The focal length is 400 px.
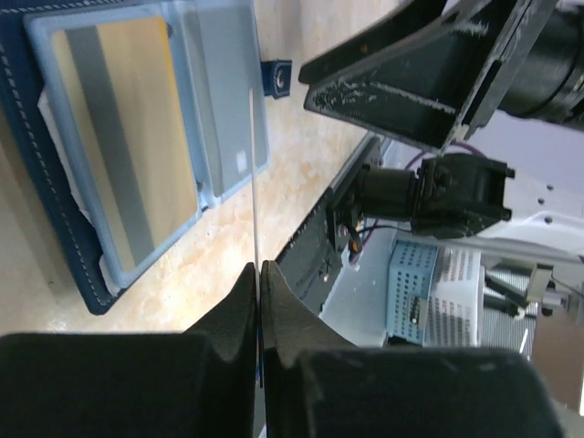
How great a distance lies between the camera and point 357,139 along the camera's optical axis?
0.484 metres

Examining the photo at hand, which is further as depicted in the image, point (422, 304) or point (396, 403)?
point (422, 304)

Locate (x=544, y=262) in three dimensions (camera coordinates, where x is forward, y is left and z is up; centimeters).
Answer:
(89.4, -54.5, -9.4)

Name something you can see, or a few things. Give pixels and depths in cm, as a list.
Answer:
- gold credit card [124,137]: 13.6 cm

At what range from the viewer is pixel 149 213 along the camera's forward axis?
0.154 metres

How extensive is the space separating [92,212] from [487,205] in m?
0.374

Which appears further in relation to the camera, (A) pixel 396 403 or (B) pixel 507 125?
(B) pixel 507 125

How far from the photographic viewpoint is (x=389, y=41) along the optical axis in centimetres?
26.0

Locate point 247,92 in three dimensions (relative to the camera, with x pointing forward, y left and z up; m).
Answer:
(0.212, 0.024, 0.068)

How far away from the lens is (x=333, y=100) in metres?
0.220

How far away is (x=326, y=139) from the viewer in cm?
38.0

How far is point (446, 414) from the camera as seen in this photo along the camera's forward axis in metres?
0.031

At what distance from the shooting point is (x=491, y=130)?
0.688 meters

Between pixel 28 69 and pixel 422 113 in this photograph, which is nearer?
pixel 28 69

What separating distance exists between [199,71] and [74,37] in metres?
0.065

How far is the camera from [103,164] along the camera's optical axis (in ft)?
0.424

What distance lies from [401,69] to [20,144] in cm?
17.9

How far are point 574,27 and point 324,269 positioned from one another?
0.269 meters
